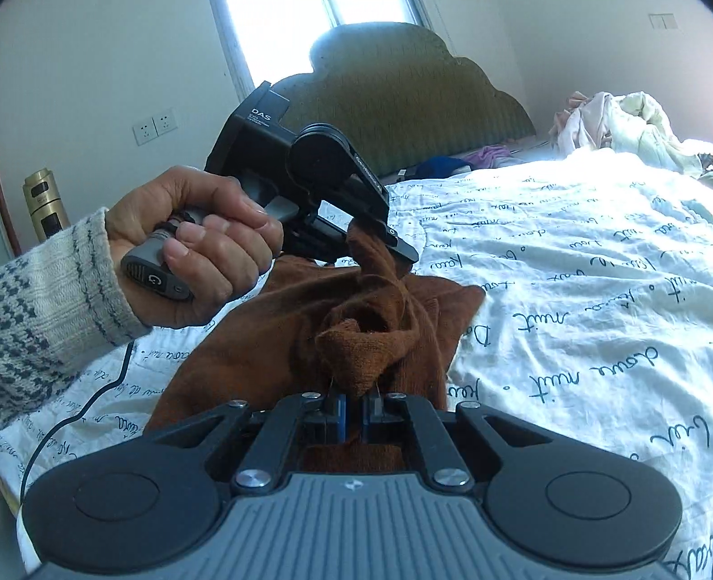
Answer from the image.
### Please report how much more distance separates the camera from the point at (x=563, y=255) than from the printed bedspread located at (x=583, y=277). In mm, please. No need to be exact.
About 39 mm.

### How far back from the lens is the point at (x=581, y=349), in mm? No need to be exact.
About 184 mm.

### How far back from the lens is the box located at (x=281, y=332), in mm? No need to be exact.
Not visible.

